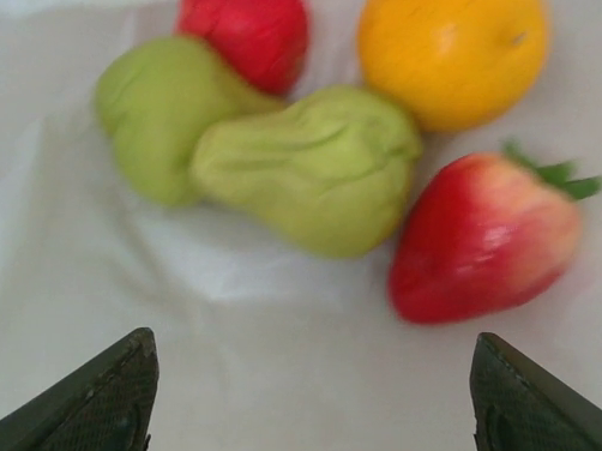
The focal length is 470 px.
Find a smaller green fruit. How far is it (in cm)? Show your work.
Pixel: (152, 109)
Opposite edges: (120, 169), (221, 58)
Apparent size = √((221 - 120)² + (169 - 58)²) = 150 px
Actual size ≈ 6.2 cm
Depth = focal length · actual size / apparent size = 470 · 6.2 / 150 = 19.4 cm
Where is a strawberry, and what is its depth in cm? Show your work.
Pixel: (482, 235)
Opposite edges: (434, 323), (532, 173)
Apparent size = √((532 - 434)² + (323 - 173)²) = 179 px
Actual size ≈ 6.9 cm
Depth = focal length · actual size / apparent size = 470 · 6.9 / 179 = 18.1 cm
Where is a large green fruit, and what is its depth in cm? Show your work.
Pixel: (314, 168)
Opposite edges: (242, 119), (405, 206)
Apparent size = √((405 - 242)² + (206 - 119)²) = 185 px
Actual size ≈ 7.0 cm
Depth = focal length · actual size / apparent size = 470 · 7.0 / 185 = 17.8 cm
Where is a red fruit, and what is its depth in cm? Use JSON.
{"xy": [245, 22], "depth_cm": 20.2}
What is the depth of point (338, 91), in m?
0.181
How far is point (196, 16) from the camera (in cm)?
20.4
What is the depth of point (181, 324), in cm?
20.8
